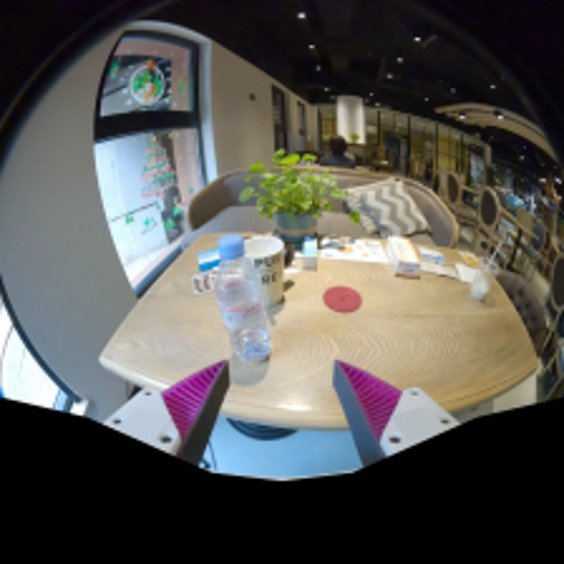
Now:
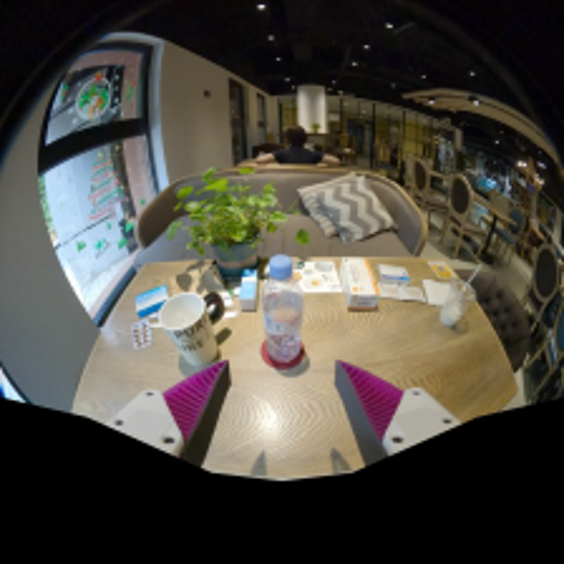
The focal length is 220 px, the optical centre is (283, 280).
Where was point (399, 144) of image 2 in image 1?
[433, 159]
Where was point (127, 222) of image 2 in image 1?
[175, 207]
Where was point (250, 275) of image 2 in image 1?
[311, 241]
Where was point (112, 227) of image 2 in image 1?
[161, 208]
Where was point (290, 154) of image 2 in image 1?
[332, 161]
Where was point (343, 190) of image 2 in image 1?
[384, 192]
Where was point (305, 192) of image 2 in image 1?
[349, 193]
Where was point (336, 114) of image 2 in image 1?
[373, 126]
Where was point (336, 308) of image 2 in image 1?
[384, 273]
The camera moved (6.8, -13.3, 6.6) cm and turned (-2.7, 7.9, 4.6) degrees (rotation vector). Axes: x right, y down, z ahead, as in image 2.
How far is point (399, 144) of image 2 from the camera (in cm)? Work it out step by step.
Match in image 1: (433, 159)
Lens distortion: too large to triangulate
Estimated depth ≈ 454.6 cm
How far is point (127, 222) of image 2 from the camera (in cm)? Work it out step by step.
Match in image 1: (175, 207)
Lens distortion: too large to triangulate
Estimated depth ≈ 124.1 cm
